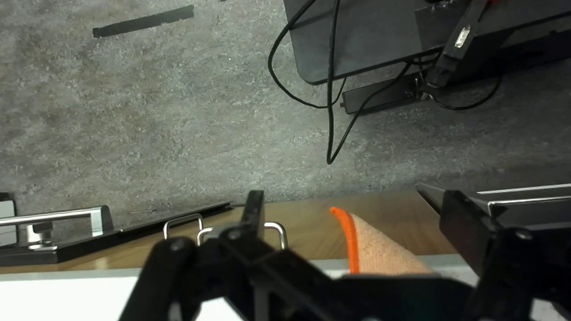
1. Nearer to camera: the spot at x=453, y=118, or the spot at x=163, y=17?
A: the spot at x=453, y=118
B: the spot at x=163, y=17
A
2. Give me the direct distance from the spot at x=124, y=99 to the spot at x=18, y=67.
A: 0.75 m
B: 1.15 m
A
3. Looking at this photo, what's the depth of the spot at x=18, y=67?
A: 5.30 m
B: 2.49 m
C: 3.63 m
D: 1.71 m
D
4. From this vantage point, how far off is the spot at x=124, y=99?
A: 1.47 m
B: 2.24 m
A
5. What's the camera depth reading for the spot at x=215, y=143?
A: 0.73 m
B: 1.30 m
B
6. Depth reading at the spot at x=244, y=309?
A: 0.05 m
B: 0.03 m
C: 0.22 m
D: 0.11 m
D
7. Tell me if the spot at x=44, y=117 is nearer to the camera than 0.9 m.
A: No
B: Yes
A
